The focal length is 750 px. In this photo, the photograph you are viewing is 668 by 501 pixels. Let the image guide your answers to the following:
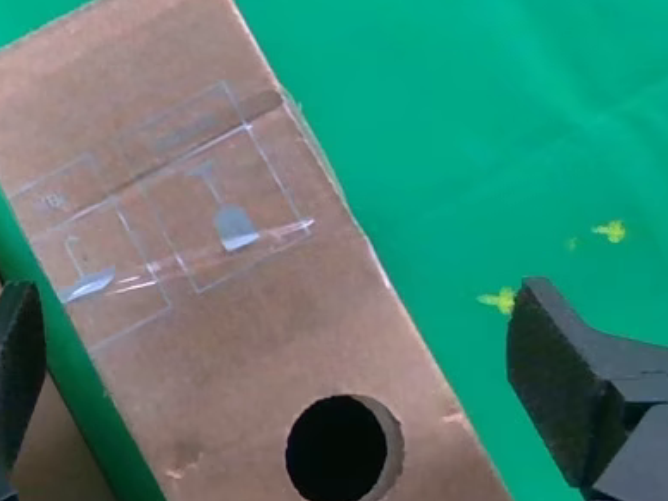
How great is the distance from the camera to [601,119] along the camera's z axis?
389 mm

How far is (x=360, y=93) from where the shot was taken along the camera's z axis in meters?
0.369

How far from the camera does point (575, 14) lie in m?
0.388

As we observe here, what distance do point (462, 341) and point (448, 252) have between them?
4.4 centimetres

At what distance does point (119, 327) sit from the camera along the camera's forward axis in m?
0.127

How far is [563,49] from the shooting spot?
386mm

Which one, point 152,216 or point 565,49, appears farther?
point 565,49

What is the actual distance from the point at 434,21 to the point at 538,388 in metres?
0.262

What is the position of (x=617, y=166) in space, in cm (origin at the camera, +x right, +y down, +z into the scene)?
(13.6, -4.1, 39.0)

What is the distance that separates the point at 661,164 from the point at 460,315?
4.91 inches

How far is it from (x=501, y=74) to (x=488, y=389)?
15.4 cm

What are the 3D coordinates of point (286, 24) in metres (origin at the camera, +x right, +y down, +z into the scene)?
(-0.024, -0.108, 0.363)

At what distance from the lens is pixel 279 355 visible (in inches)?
5.19

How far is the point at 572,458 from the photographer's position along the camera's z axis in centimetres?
14.0

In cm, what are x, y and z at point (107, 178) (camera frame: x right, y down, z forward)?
(-4.0, -1.3, 12.7)

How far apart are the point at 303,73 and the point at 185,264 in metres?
0.251

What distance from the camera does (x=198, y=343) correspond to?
130 millimetres

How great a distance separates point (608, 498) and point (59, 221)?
0.093m

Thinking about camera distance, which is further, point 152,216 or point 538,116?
point 538,116

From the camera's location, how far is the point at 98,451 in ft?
1.107
